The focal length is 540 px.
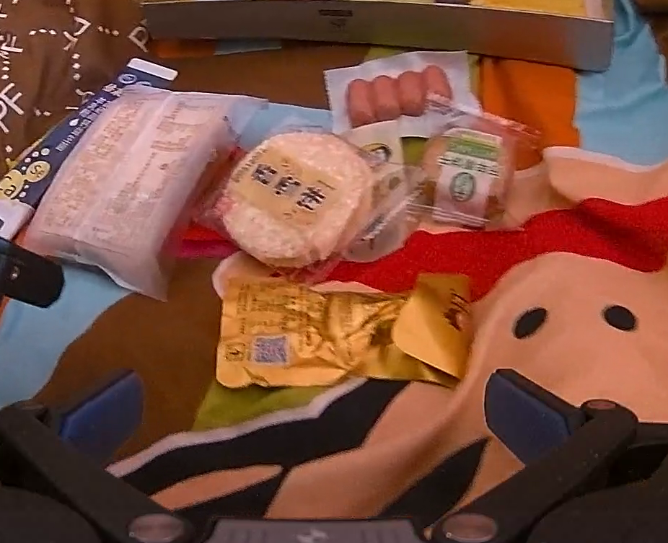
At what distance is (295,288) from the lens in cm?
22.3

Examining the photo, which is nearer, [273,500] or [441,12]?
[273,500]

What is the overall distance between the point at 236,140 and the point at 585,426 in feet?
0.810

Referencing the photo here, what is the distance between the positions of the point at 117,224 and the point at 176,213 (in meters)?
0.030

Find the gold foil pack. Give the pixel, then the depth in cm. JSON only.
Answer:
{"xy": [338, 339], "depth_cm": 19.9}

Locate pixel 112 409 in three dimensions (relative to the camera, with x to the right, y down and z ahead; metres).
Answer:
(-0.047, 0.030, 0.106)

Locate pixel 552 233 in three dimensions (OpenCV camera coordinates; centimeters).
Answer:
(10.5, -1.7, 24.1)

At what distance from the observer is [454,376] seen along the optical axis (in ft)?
0.613

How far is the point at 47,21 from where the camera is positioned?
35.9 cm

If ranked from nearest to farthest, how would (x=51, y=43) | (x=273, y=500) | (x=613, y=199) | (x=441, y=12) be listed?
(x=273, y=500) < (x=613, y=199) < (x=441, y=12) < (x=51, y=43)

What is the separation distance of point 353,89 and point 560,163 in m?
0.131

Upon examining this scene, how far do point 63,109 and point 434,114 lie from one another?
0.273m

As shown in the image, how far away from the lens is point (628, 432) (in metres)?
0.077

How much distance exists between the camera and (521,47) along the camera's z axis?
11.89 inches

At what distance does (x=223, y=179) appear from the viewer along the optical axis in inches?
10.73

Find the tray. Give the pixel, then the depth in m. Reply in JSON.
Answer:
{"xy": [381, 21], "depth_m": 0.320}

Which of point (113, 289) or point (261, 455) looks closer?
point (261, 455)

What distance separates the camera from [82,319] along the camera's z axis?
22.4 centimetres

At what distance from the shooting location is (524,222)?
25.9 cm

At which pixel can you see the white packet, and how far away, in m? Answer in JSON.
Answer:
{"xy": [129, 184], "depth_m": 0.259}
